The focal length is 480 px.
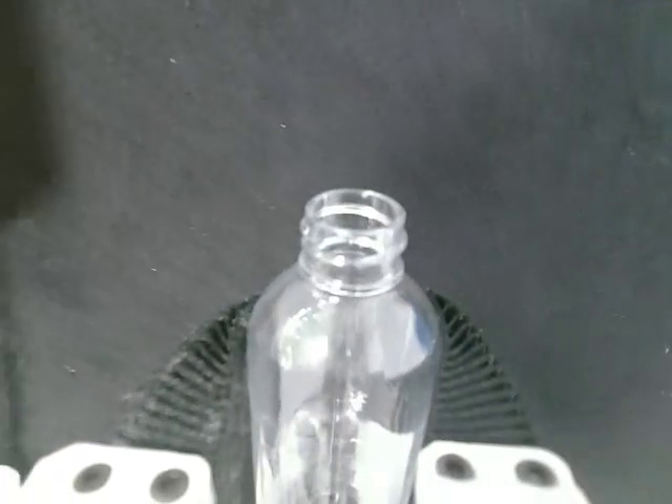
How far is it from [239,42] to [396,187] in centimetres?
7.9

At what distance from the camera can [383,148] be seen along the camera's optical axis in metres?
0.18

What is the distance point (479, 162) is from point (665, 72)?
8.1 cm

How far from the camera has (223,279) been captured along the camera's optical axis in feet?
0.62

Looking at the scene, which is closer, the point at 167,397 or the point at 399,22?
the point at 167,397

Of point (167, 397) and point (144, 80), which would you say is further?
point (144, 80)

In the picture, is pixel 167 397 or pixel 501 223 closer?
pixel 167 397

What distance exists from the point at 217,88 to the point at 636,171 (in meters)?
0.17

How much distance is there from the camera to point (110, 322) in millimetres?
190

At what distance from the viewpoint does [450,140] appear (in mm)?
185

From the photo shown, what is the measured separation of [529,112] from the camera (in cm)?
18.6

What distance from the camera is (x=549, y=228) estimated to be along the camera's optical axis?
19.4 centimetres

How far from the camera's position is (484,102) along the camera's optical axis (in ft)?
0.60

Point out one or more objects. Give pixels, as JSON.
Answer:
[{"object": "held bottle", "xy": [341, 390]}]

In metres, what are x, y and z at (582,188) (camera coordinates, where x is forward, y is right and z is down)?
(0.192, 0.101, -0.023)

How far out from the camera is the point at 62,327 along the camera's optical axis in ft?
0.62

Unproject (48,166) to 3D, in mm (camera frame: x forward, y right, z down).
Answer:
(175, -103, -29)

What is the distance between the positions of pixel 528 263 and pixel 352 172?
3.22 inches
